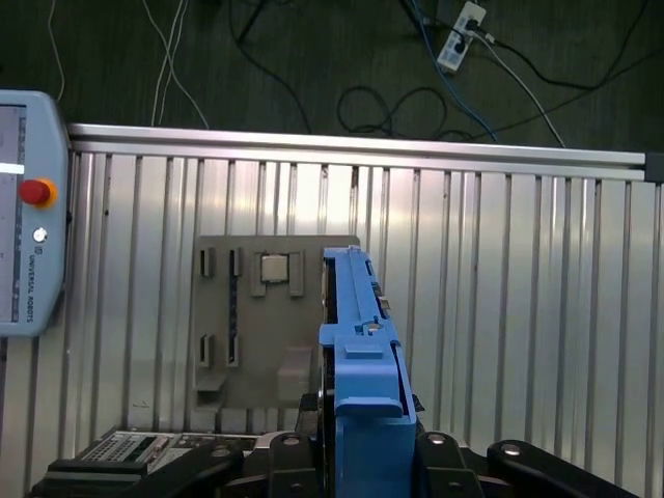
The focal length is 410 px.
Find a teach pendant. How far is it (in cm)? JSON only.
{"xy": [26, 208], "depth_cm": 49.0}
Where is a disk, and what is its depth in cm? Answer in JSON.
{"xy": [358, 343], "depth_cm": 12.2}
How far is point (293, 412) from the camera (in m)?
0.525
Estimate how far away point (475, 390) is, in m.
0.529
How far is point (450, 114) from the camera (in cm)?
139.5
